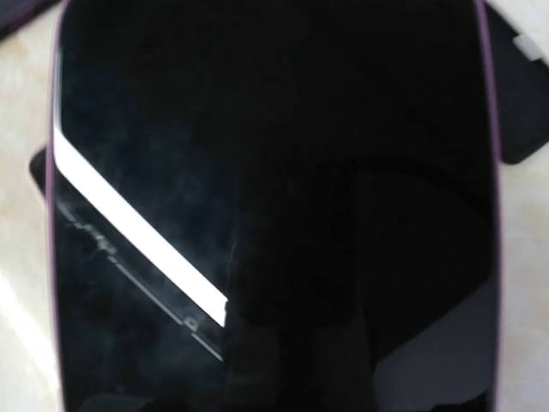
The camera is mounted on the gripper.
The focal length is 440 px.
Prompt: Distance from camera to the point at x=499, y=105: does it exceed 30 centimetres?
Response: no

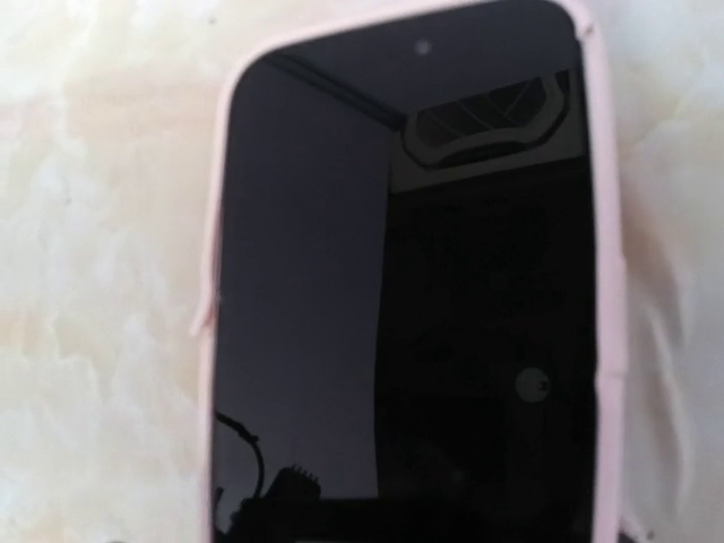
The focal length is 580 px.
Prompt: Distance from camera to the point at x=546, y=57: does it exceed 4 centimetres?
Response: yes

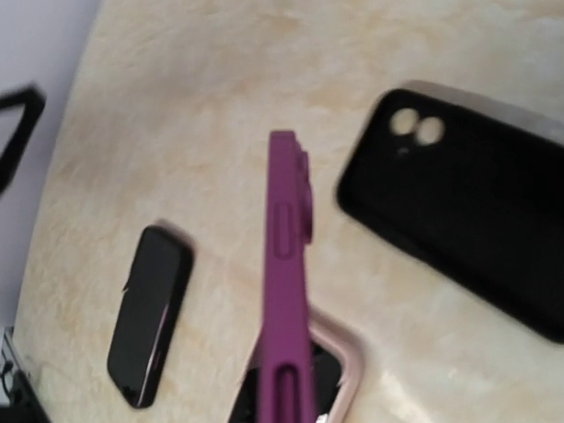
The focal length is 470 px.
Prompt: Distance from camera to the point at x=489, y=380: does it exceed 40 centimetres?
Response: no

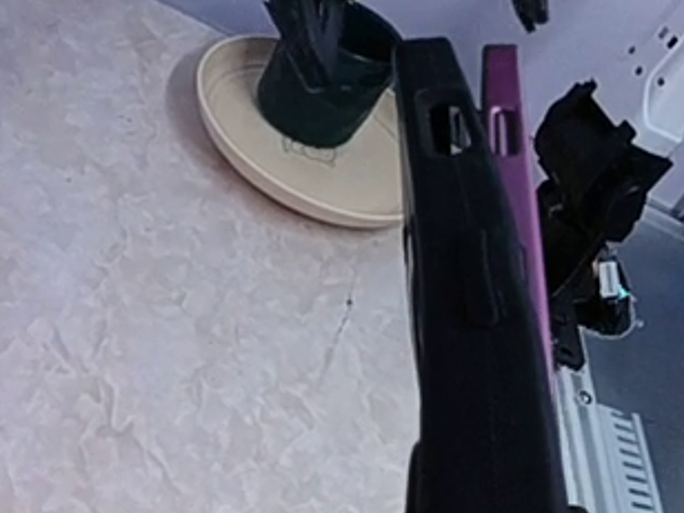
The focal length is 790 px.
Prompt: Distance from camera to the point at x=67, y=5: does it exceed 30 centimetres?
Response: yes

